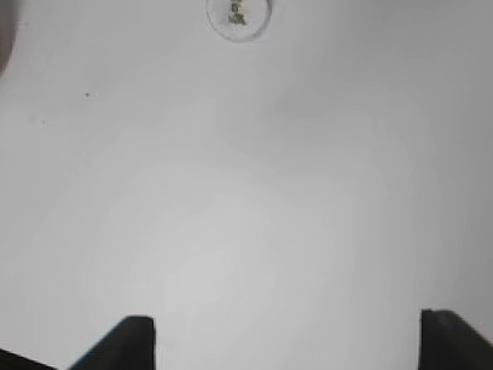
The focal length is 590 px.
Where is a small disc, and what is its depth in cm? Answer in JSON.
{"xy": [238, 7], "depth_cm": 27.9}
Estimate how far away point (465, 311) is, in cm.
31.8
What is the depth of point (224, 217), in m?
0.310
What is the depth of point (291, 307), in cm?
32.3
